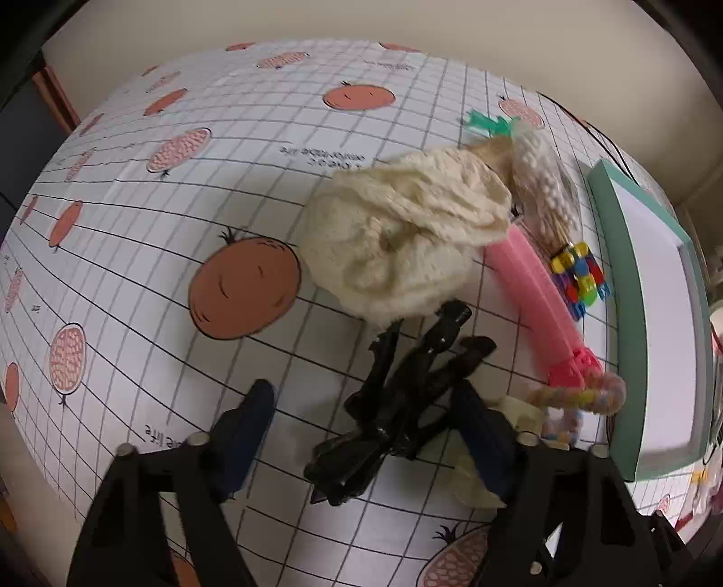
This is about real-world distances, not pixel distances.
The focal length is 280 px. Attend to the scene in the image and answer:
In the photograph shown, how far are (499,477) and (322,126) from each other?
9.86 inches

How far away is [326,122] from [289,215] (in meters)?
0.106

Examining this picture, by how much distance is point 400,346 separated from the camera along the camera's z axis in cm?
13.8

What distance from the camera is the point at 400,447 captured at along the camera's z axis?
0.108 meters

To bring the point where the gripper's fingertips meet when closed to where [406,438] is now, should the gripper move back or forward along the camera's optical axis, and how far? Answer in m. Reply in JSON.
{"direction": "back", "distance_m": 0.021}

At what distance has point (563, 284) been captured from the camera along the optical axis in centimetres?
13.0

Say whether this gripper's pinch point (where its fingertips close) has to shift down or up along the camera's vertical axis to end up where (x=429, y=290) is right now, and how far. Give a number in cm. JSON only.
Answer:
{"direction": "up", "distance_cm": 4.4}

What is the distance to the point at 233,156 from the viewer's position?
181 mm

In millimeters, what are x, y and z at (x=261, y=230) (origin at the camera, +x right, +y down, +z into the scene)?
(-60, -49, 158)

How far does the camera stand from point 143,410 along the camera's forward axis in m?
0.121

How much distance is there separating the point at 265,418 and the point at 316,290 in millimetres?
74

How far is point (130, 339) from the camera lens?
133mm

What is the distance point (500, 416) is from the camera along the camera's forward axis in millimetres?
82

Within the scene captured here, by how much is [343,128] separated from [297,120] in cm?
4.4

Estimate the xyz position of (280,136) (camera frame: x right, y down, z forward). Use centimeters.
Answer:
(-6.5, -14.2, 18.8)

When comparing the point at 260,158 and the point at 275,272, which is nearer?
the point at 275,272

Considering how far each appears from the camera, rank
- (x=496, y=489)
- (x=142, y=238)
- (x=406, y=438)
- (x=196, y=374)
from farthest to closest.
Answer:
1. (x=142, y=238)
2. (x=196, y=374)
3. (x=406, y=438)
4. (x=496, y=489)

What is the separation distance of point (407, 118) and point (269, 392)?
238 millimetres

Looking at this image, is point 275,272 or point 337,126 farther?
point 337,126

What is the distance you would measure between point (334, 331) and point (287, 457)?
0.068 meters

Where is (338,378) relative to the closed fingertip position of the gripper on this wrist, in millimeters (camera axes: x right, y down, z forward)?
(-10, -2, 2)

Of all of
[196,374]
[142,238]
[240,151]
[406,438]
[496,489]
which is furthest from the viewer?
[240,151]

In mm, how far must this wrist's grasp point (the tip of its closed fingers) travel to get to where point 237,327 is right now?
71

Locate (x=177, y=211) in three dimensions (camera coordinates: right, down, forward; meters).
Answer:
(-0.135, -0.073, 0.164)

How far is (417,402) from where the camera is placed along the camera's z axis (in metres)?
0.113

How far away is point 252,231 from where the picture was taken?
0.517ft

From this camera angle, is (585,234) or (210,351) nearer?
(210,351)
